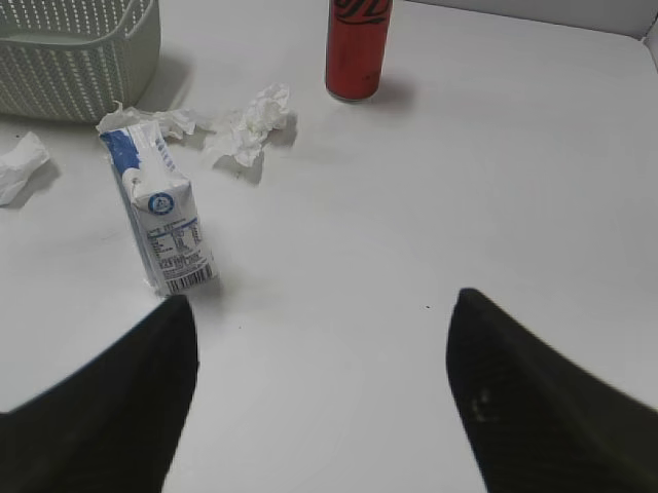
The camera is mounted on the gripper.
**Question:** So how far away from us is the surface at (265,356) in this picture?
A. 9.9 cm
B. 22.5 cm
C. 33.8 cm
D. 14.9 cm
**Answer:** C

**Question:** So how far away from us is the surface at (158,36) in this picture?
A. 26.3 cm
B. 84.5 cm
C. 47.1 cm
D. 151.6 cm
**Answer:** C

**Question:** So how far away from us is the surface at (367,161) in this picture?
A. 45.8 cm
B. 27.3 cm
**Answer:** A

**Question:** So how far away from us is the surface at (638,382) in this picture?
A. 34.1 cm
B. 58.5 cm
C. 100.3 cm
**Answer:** A

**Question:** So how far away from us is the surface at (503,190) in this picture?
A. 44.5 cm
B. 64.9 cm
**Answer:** A

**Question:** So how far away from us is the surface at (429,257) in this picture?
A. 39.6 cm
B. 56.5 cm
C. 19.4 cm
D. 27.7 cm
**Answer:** A

